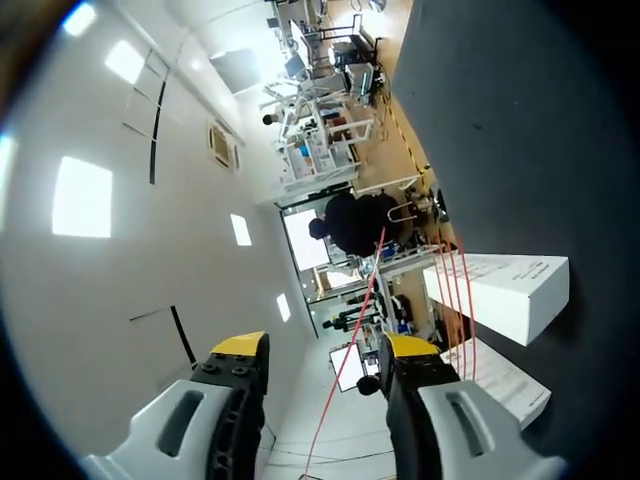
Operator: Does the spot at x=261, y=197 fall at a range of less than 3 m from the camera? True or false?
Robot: False.
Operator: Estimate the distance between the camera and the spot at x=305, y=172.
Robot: Roughly 4.48 m.
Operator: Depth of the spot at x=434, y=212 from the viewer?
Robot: Approximately 1.87 m.
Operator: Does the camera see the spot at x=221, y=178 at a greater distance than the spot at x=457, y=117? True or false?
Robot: True.
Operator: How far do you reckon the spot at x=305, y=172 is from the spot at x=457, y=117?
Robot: I get 4.49 m.
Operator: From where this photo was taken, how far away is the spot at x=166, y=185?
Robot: About 1.81 m from the camera.
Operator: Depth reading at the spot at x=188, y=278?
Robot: Depth: 1.93 m.
